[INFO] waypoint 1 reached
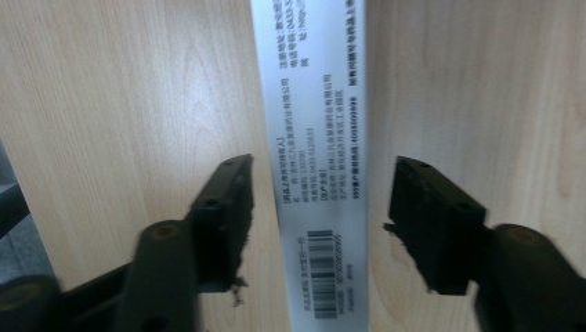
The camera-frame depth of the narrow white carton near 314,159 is 3.5 inches.
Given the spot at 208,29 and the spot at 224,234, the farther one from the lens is the spot at 208,29.
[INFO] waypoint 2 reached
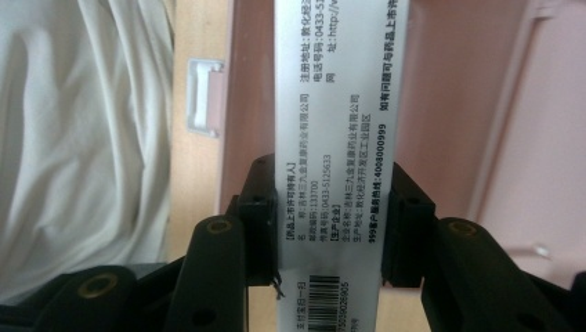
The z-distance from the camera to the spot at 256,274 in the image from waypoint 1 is 8.6 inches.
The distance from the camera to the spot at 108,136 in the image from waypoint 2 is 11.4 inches.
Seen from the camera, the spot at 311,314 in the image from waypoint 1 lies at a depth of 4.2 inches.
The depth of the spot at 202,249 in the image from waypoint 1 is 2.9 inches.
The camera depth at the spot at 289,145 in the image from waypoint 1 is 3.4 inches.
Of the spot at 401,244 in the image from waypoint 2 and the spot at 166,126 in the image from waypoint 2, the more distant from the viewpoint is the spot at 166,126 in the image from waypoint 2.
